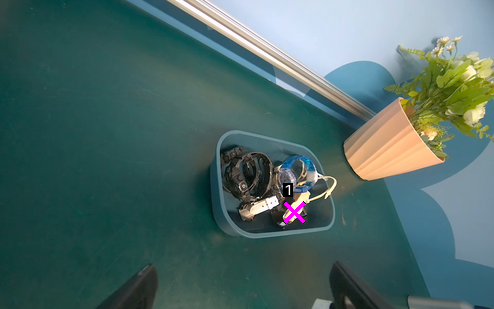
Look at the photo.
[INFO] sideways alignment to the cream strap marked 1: right by 9 cm
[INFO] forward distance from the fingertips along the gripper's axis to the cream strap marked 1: 17 cm
